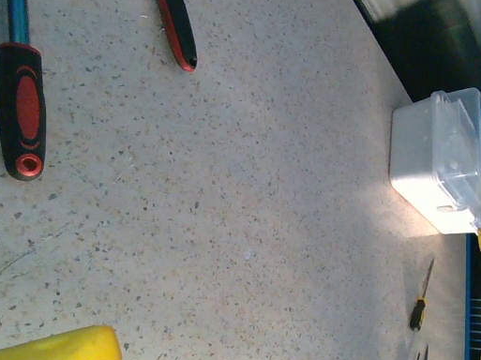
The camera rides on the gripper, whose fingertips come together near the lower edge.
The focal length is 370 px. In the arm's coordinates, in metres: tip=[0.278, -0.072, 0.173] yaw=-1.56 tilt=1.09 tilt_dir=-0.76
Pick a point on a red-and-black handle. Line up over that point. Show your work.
Red-and-black handle: at (20, 105)
Spot straight below the gripper: (54, 318)
Offset right in the image: about -0.035 m
Offset up in the image: about 0.101 m
Image right, in the arm's axes = (cos(yaw), sin(yaw)) = (cos(-1.56), sin(-1.56)) = (0.011, -1.000)
Image up, in the arm's axes = (-sin(yaw), cos(yaw)) = (1.000, 0.011)
Move = offset right * image right + offset up * image up = -0.035 * (0.011, -1.000) + 0.101 * (1.000, 0.011) = (0.101, 0.036) m
Target = tip + move = (0.278, -0.072) + (0.101, 0.036) = (0.379, -0.036) m
Length of the move = sqrt(0.101^2 + 0.036^2) = 0.107 m
Lined up before moving (within 0.02 m)? 0.107 >= 0.02, so no
